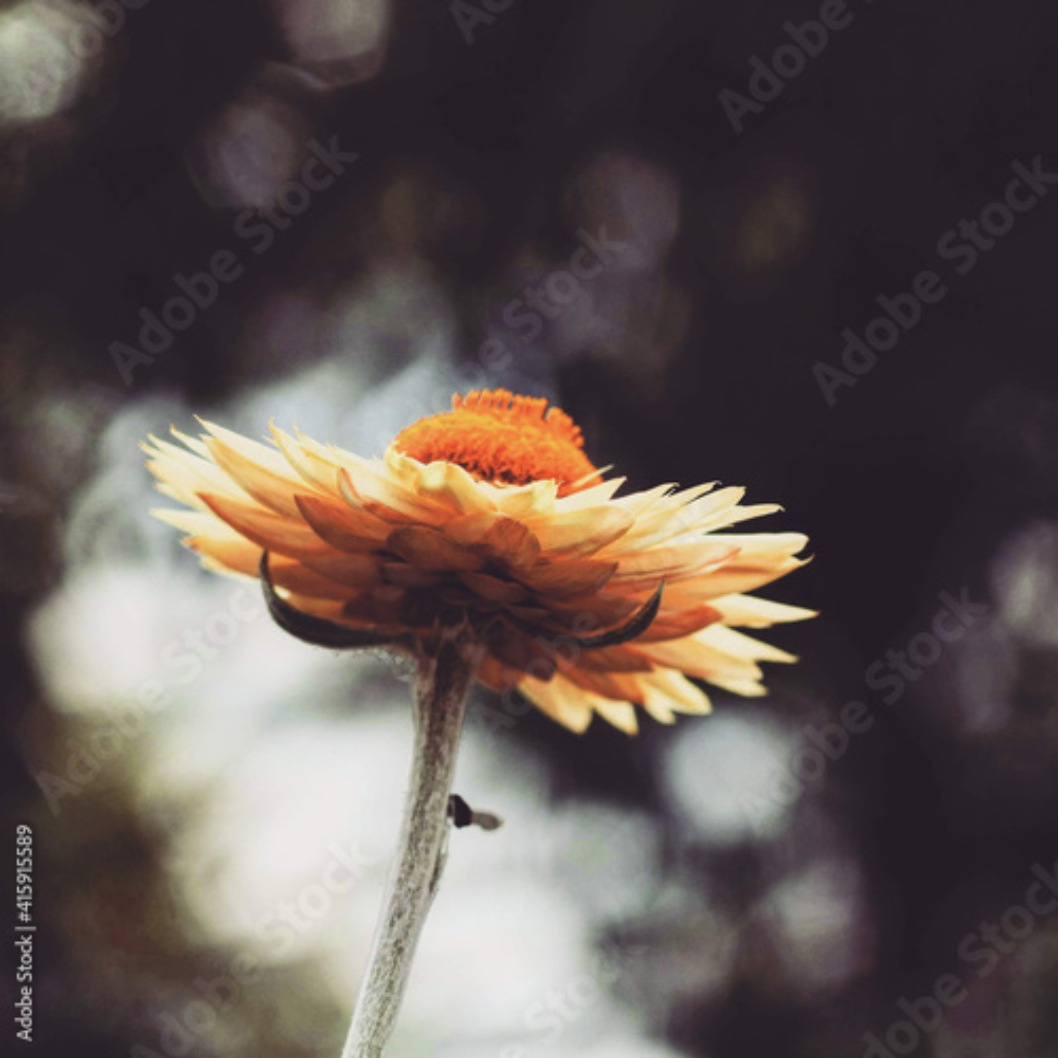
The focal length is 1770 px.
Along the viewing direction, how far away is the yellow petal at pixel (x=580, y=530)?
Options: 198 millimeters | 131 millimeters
131 millimeters
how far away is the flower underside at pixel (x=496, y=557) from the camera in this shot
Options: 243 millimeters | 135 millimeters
135 millimeters
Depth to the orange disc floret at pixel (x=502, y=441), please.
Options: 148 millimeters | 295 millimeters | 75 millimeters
148 millimeters
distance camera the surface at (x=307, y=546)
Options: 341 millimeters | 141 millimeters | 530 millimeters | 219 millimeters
141 millimeters
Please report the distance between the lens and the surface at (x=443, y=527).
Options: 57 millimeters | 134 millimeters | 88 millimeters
134 millimeters
